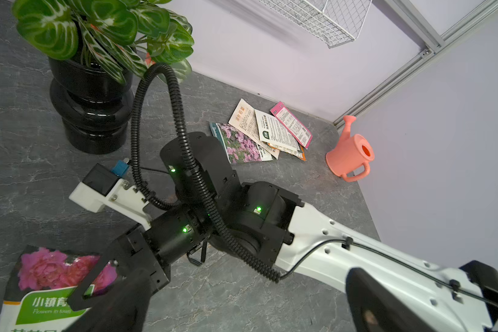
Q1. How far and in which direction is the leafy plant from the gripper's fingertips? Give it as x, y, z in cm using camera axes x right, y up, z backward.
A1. [-12.2, 17.4, -8.4]

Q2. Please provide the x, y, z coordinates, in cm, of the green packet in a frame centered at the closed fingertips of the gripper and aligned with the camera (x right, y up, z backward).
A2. [-24.7, -11.7, -15.0]

